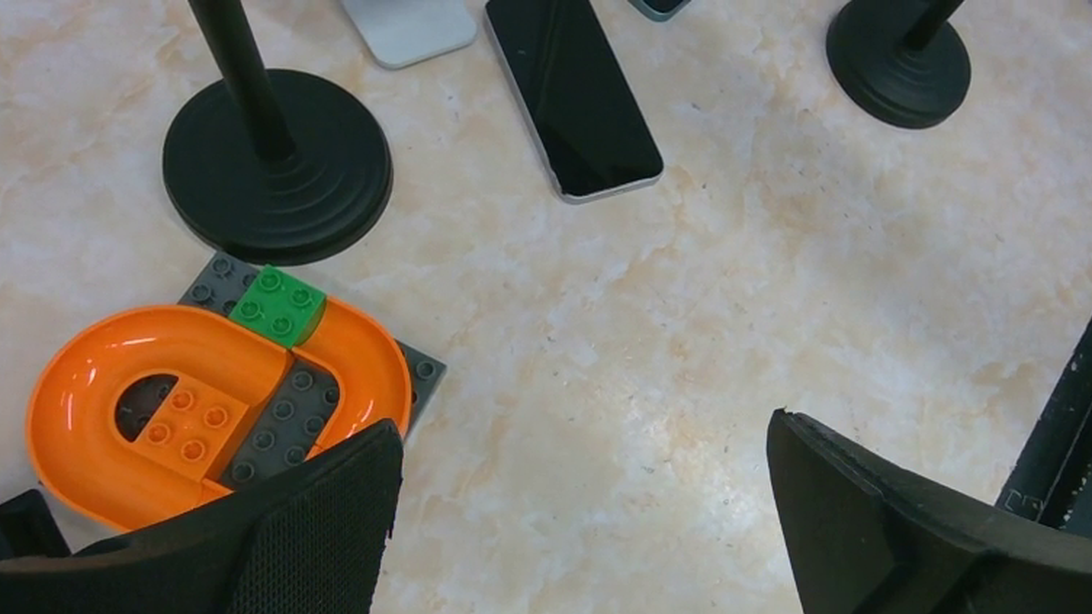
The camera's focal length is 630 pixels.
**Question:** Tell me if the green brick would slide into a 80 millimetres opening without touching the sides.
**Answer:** yes

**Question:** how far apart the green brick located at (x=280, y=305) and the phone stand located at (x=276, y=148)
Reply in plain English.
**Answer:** I'd say 84 millimetres.

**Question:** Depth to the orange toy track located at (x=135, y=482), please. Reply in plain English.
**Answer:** Around 259 millimetres.

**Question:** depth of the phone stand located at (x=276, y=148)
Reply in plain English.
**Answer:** Maybe 312 millimetres.

